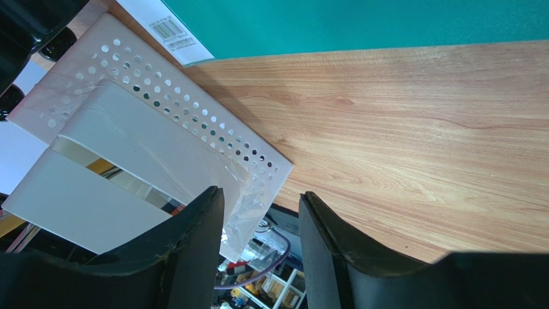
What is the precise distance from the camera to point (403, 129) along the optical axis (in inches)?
6.96

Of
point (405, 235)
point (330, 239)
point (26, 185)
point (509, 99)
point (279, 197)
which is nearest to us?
point (330, 239)

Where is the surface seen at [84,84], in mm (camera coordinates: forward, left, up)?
(221, 126, 46)

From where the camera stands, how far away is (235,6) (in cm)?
13.4

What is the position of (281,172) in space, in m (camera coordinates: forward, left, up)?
(0.303, -0.006, -0.015)

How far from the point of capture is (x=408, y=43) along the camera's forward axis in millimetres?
104

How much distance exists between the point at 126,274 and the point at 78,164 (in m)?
0.18

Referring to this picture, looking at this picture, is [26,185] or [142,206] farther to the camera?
[142,206]

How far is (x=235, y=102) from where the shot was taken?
0.27 m

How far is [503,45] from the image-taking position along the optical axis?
0.11 metres

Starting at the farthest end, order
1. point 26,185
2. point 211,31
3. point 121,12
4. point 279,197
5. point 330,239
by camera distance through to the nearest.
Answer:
point 279,197 → point 121,12 → point 26,185 → point 211,31 → point 330,239

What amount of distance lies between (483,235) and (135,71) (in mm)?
265

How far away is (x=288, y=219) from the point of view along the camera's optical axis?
57.6 centimetres

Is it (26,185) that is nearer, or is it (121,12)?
(26,185)

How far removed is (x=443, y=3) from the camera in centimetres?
8.7

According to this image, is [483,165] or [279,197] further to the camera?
[279,197]

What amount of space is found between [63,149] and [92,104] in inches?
1.24

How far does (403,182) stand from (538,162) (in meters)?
0.09

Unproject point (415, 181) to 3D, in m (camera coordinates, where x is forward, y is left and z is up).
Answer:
(0.220, -0.088, -0.017)

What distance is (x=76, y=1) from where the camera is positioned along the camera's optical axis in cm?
18.1

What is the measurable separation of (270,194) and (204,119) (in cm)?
8.6

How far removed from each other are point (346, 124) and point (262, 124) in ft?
0.30

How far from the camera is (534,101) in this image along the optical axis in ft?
0.39
